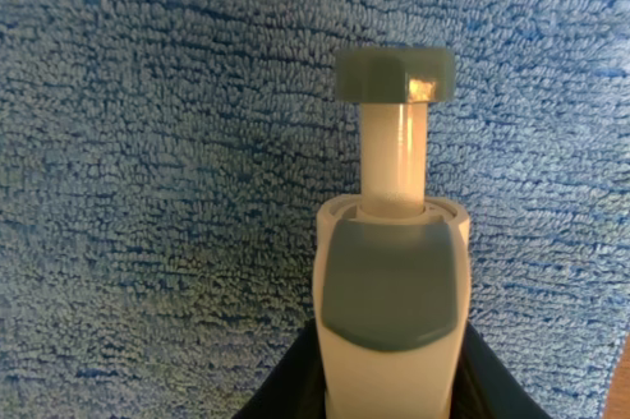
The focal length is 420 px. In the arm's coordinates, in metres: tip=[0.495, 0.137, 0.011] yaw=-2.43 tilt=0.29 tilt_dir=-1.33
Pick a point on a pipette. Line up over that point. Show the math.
Pipette: at (391, 304)
Going straight down, the gripper lands at: (372, 309)
Error right in the picture ≈ 0.000 m
Error up in the picture ≈ 0.023 m
Picture right, in the arm's axes = (cos(yaw), sin(yaw)) = (cos(-2.43), sin(-2.43)) = (-0.757, -0.653)
Picture up, in the arm's axes = (-sin(yaw), cos(yaw)) = (0.653, -0.757)
Move = error right * picture right + error up * picture up = 0.000 * (-0.757, -0.653) + 0.023 * (0.653, -0.757) = (0.015, -0.017) m
Goal = tip + move = (0.495, 0.137) + (0.015, -0.017) = (0.510, 0.120) m
Distance to move = sqrt(0.015^2 + (-0.017)^2) = 0.023 m
Lined up to begin with (within 0.02 m)? 0.023 >= 0.02, so no
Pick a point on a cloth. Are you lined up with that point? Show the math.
Cloth: at (143, 189)
Going straight down, the gripper lands at: (372, 309)
Error right in the picture ≈ -0.056 m
Error up in the picture ≈ 0.034 m
Picture right, in the arm's axes = (cos(yaw), sin(yaw)) = (cos(-2.43), sin(-2.43)) = (-0.757, -0.653)
Picture up, in the arm's axes = (-sin(yaw), cos(yaw)) = (0.653, -0.757)
Move = error right * picture right + error up * picture up = -0.056 * (-0.757, -0.653) + 0.034 * (0.653, -0.757) = (0.065, 0.011) m
Goal = tip + move = (0.495, 0.137) + (0.065, 0.011) = (0.560, 0.148) m
Distance to move = sqrt(0.065^2 + 0.011^2) = 0.066 m
Lined up (within 0.02 m)? 0.066 >= 0.02, so no
